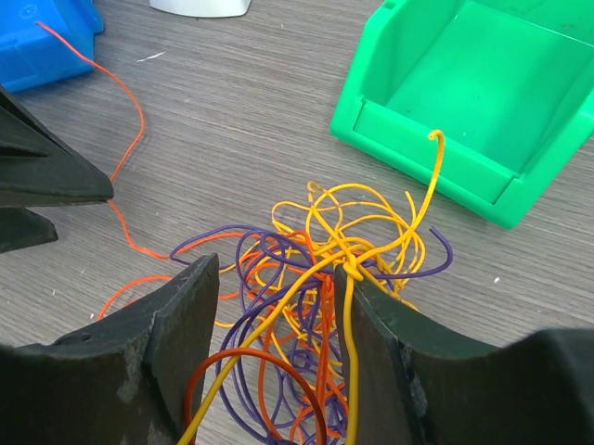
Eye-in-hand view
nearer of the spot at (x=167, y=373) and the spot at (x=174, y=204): The spot at (x=167, y=373).
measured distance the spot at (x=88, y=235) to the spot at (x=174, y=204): 64 millimeters.
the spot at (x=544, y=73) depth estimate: 282 millimeters.
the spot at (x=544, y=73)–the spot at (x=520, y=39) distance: 33 millimeters.
